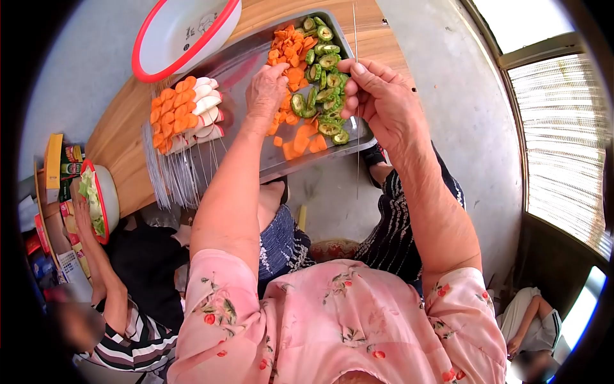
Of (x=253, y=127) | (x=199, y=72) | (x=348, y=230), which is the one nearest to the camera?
(x=253, y=127)

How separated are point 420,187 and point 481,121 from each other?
791 mm

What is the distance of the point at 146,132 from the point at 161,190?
19.2 cm

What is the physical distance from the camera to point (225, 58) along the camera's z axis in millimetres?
348

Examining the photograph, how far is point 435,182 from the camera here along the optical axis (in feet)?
0.629

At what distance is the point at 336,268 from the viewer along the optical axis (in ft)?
1.041

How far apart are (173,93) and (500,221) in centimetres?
137.4

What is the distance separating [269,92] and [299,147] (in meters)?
0.138

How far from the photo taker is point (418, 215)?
219mm

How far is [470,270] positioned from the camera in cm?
18.4

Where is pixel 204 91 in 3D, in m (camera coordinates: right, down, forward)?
(-0.249, -0.211, 0.337)

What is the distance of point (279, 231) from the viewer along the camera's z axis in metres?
0.348

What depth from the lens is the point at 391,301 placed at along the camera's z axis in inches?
8.82

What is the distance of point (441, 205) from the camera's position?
19.7 cm

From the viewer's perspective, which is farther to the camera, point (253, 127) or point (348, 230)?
point (348, 230)

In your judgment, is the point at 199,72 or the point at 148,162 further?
the point at 148,162

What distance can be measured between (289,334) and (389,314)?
121 mm

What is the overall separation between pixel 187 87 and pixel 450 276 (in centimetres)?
59.5

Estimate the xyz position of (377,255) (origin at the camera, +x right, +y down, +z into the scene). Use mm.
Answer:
(117, 133, 363)

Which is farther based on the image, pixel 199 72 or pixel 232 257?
pixel 199 72

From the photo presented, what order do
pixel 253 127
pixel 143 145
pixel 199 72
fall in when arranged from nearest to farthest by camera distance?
pixel 253 127 < pixel 199 72 < pixel 143 145

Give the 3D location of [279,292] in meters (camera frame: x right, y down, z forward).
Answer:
(-0.062, 0.164, 0.277)

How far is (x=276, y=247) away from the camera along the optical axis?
327mm
